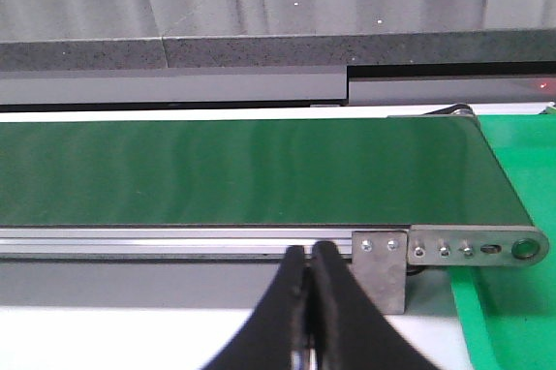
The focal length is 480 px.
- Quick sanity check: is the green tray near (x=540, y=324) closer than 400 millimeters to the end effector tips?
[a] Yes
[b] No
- a
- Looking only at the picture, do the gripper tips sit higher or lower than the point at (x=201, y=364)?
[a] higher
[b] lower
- a
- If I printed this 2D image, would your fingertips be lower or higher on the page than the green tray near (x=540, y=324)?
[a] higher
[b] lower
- a
